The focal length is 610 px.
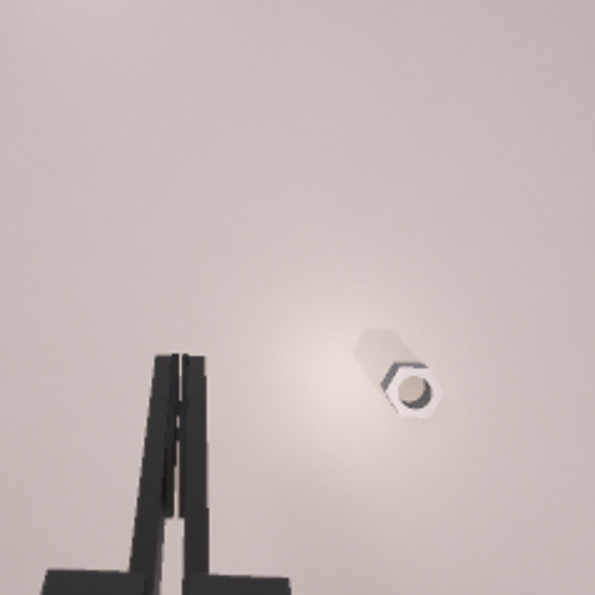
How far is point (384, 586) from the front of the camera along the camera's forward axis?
284 millimetres

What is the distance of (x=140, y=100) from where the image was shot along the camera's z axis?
9.71 inches

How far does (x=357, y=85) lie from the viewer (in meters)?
0.255

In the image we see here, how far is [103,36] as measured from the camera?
0.241 meters

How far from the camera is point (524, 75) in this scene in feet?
0.857

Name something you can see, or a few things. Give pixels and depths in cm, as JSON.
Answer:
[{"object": "nut", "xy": [429, 389], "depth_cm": 26.7}]

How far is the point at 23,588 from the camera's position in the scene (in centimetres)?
27.0

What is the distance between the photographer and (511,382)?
10.92 inches
